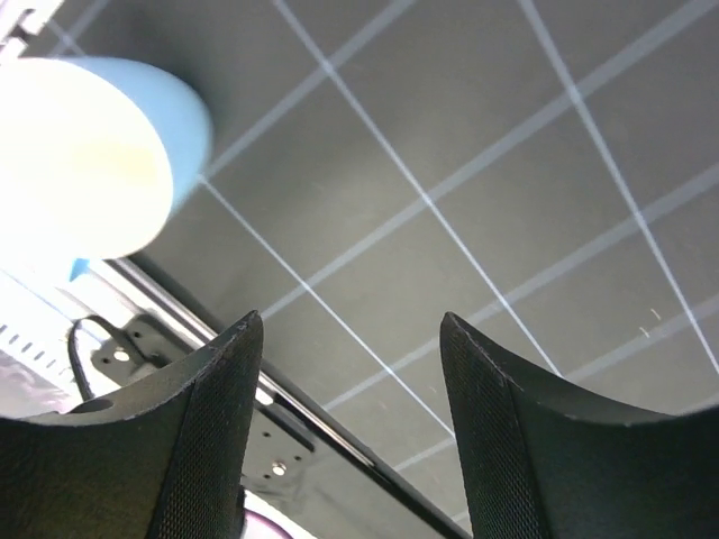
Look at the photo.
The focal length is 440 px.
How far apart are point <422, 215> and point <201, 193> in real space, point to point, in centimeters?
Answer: About 15.1 cm
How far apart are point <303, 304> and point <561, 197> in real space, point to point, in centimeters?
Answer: About 19.8 cm
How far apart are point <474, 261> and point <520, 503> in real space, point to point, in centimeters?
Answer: About 25.0 cm
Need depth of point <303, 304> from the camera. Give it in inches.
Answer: About 13.3 in
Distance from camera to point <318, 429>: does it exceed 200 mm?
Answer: Yes
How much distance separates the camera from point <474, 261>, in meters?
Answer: About 0.319 m
